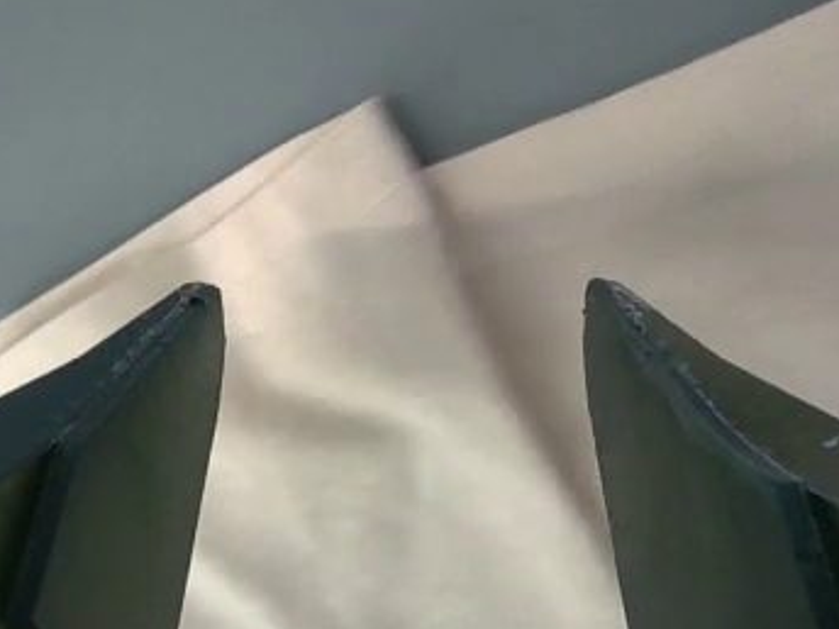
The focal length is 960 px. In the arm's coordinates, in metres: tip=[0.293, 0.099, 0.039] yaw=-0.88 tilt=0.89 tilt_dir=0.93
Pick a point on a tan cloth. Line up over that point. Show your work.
Tan cloth: at (406, 598)
Going straight down, the gripper lands at: (442, 286)
Gap right in the image: about -0.008 m
Gap up in the image: about -0.060 m
Image right, in the arm's axes = (cos(yaw), sin(yaw)) = (cos(-0.88), sin(-0.88)) = (0.637, -0.771)
Image up, in the arm's axes = (-sin(yaw), cos(yaw)) = (0.771, 0.637)
Move = gap right * image right + gap up * image up = -0.008 * (0.637, -0.771) + (-0.060) * (0.771, 0.637) = (-0.051, -0.032) m
New position = tip + move = (0.293, 0.099) + (-0.051, -0.032) = (0.242, 0.067) m
Distance to move = sqrt((-0.051)^2 + (-0.032)^2) = 0.060 m
Lined up already (within 0.02 m)? 0.060 >= 0.02, so no
